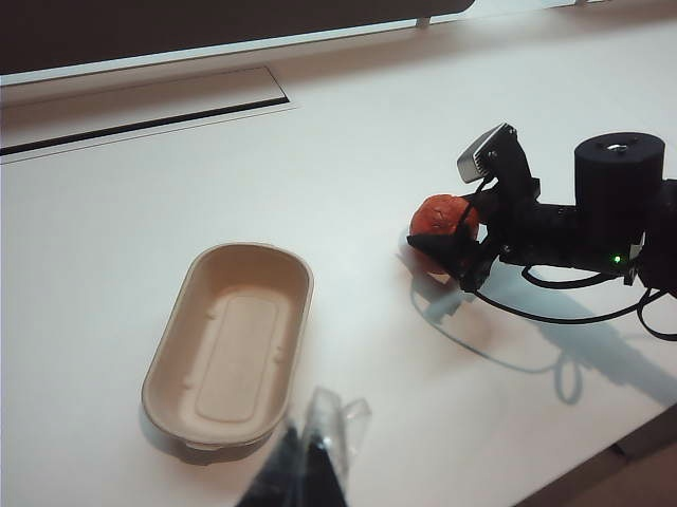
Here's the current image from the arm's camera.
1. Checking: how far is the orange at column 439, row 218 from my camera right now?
~493 mm
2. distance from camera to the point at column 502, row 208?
~453 mm
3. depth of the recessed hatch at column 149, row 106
~660 mm
